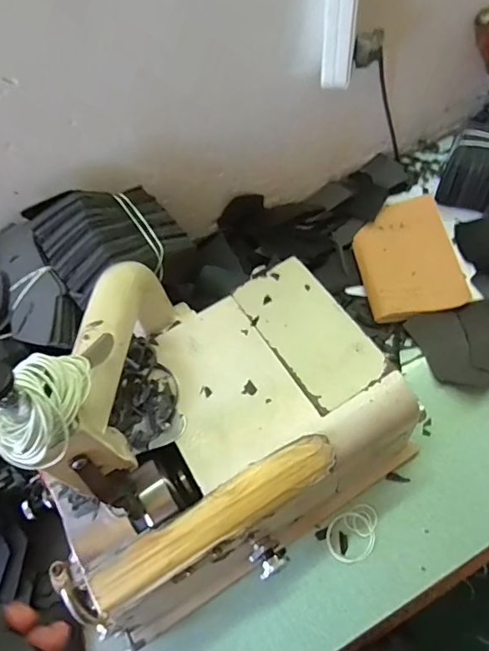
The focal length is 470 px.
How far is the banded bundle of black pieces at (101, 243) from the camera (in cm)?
50.4
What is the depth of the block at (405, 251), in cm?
68.1
